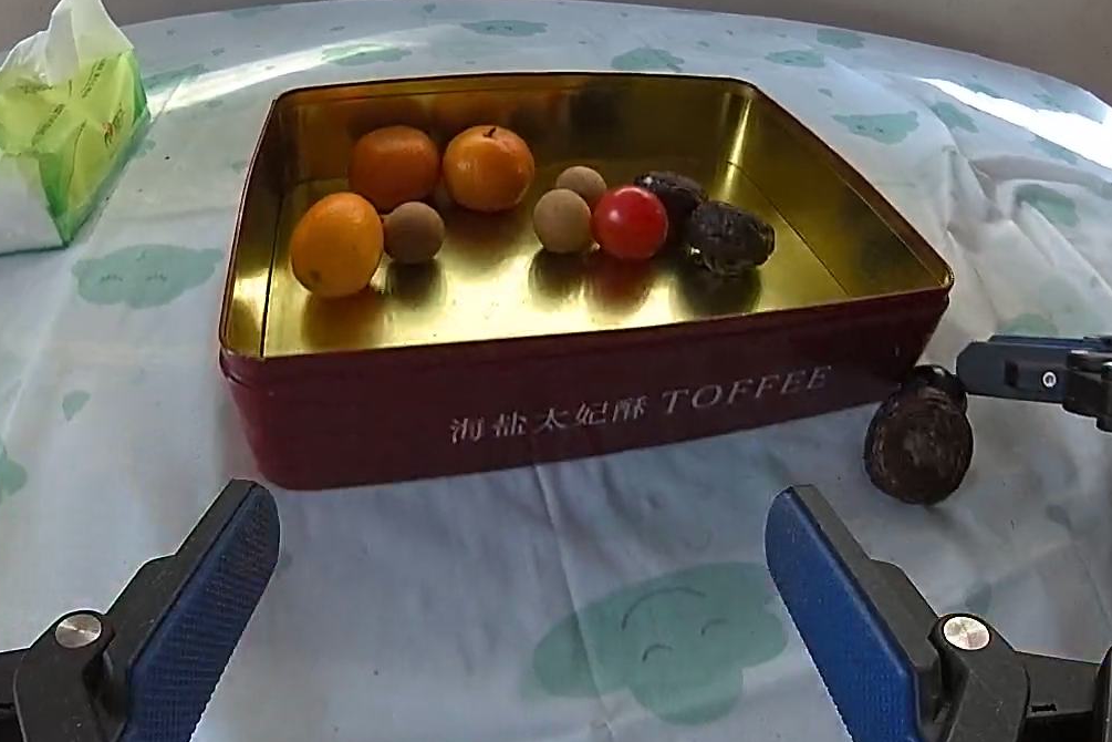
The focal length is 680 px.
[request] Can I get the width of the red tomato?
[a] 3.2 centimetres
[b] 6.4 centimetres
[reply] [a] 3.2 centimetres
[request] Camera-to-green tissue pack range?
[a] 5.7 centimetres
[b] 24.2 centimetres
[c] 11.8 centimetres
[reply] [b] 24.2 centimetres
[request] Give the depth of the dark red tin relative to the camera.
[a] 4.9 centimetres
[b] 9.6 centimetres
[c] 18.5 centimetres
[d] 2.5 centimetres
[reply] [c] 18.5 centimetres
